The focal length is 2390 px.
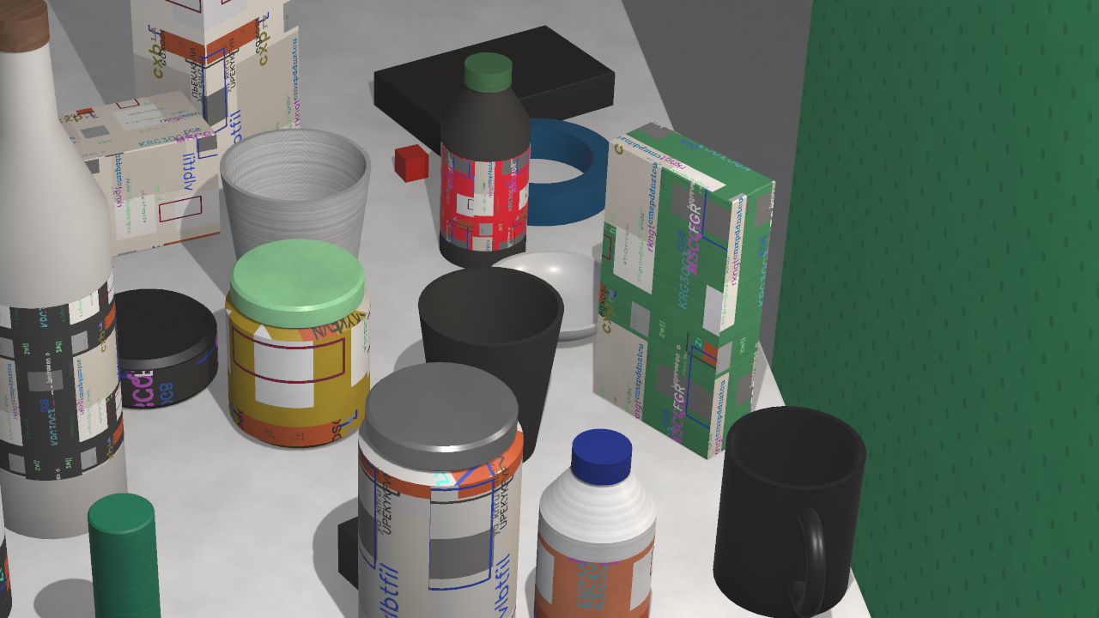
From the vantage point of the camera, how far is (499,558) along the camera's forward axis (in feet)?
3.914

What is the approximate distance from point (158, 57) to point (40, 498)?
40.1cm

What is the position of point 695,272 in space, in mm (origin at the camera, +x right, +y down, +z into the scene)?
(82, -20, 1331)

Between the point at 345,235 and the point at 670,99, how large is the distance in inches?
89.68

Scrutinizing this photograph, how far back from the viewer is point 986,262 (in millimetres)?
2025

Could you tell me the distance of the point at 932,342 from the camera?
2.180m

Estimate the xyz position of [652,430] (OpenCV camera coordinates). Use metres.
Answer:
(0.061, 0.072, 1.408)

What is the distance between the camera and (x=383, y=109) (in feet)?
5.642

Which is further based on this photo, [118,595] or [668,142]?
[668,142]

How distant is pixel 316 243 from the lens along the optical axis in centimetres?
138.1

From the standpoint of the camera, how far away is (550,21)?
1858 millimetres

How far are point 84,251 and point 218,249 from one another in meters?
0.342

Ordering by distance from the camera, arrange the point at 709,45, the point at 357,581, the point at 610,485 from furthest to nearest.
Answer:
the point at 709,45 > the point at 357,581 > the point at 610,485

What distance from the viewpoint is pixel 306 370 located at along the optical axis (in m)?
1.342

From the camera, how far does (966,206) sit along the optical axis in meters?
2.069

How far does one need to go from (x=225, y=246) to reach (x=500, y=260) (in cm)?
18.6

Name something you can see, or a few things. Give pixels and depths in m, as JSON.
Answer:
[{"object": "can", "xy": [164, 348], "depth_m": 1.396}, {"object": "box", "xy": [537, 81], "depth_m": 1.711}]

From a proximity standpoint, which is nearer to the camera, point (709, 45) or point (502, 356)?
point (502, 356)
